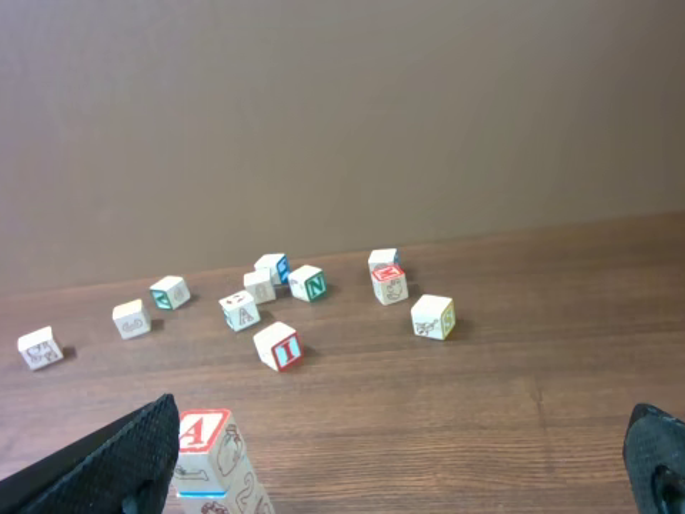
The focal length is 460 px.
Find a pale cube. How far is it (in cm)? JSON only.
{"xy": [37, 344], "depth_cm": 48.9}
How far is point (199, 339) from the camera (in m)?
0.502
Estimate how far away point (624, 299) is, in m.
0.448
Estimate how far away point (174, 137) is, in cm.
59.1
